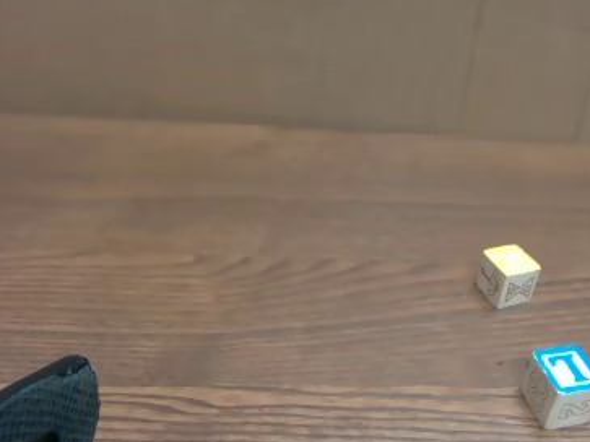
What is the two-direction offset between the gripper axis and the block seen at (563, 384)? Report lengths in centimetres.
10.5 cm right, 13.8 cm down

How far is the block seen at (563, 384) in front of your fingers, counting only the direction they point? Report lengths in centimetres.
about 13.6 cm

